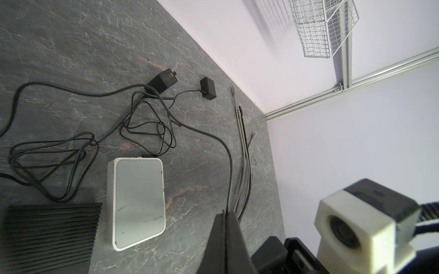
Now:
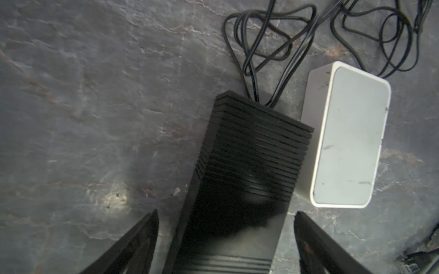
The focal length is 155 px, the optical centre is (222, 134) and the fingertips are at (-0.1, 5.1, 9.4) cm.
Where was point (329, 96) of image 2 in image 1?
[115, 178]
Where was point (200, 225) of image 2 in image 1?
out of view
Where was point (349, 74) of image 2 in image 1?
[128, 161]
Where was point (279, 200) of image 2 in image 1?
[82, 262]
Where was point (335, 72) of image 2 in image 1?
[117, 164]
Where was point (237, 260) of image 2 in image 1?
out of view
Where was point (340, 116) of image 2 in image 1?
[127, 186]
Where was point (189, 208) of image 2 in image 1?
out of view
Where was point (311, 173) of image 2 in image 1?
[112, 229]
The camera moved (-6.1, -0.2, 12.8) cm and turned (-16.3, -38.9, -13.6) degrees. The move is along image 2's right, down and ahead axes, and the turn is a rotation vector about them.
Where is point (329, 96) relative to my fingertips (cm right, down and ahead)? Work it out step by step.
Same point in image 1: (115, 178)
Lens distortion: small
Corrected for the turn = (115, 178) rotated by (16.3, 38.9, 13.6) degrees = (233, 118)
Shift in x = 233 - 329 = -96 px
Pixels from centre = 233 - 222 = 11 px
Depth = (focal length × move right - pixels from centre × move ahead) / shift = (155 × (-6.1) - 11 × 12.8) / (-96) = (-945.5 - 140.8) / (-96) = -1086.3 / (-96) = 11.3 cm
Right of the camera = (x - centre x) × depth / focal length = (329 - 222) × 11.3 / 155 = 7.8 cm
Down from the camera = (y - centre y) × depth / focal length = (96 - 134) × 11.3 / 155 = -2.8 cm
From the fingertips = (right, down, depth) - fingertips = (7.8, -2.8, 11.3) - (-0.1, 5.1, 9.4) = (7.9, -7.9, 1.9) cm
If I closed now, would that point be between the fingertips? no
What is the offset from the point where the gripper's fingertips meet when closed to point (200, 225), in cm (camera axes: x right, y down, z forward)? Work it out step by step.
Same point in image 1: out of view, so can't triangulate
Depth ≈ 9.0 cm
Right of the camera ≈ -1.3 cm
Down from the camera ≈ 4.9 cm
From the fingertips = (right, down, depth) - fingertips = (-1.3, 4.9, 9.0) - (-0.1, 5.1, 9.4) = (-1.2, -0.2, -0.4) cm
If I closed now, would that point be between the fingertips? yes
